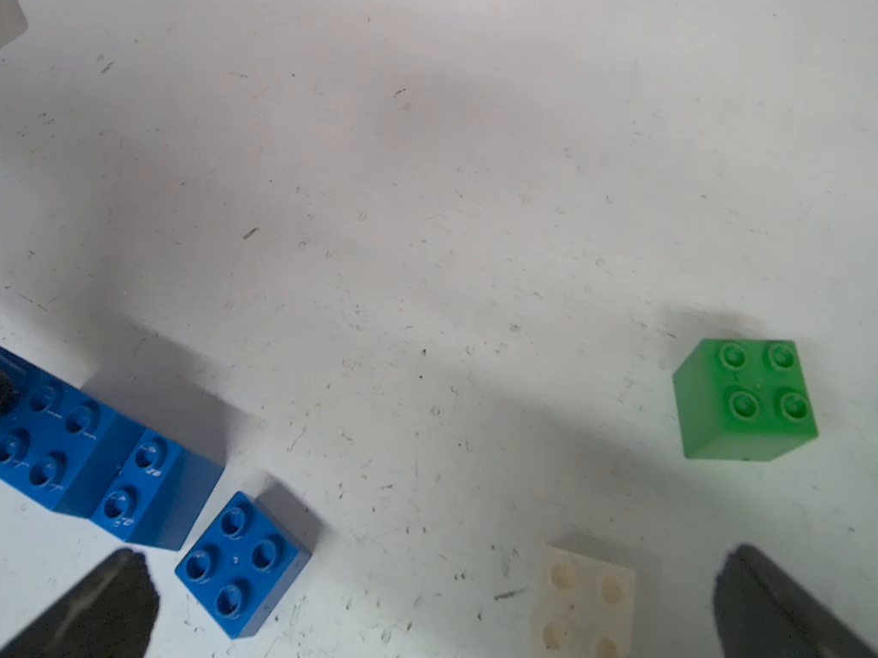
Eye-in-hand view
Operator: Would a coin placed midway between the white brick at (587, 607) and the green bricks be on the right of the green bricks in the photo? Answer in JSON.
Robot: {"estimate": "no"}
Operator: If the white brick at (587, 607) were packed so it is in the same image column as the green bricks, would that mean pushing it right? Answer in JSON.
Robot: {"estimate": "yes"}
Operator: If a horizontal line sweeps up the photo from its bottom edge, which would it touch first, the green bricks or the white brick at (587, 607)? Answer in JSON.
Robot: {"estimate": "the white brick"}
